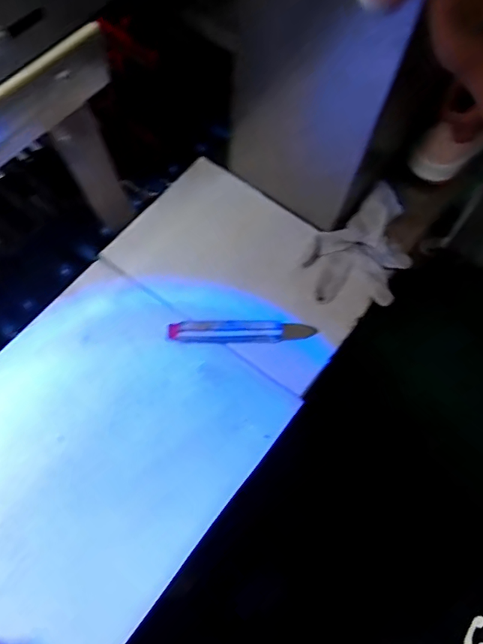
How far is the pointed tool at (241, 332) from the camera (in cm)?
55.6
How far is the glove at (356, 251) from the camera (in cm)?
59.9
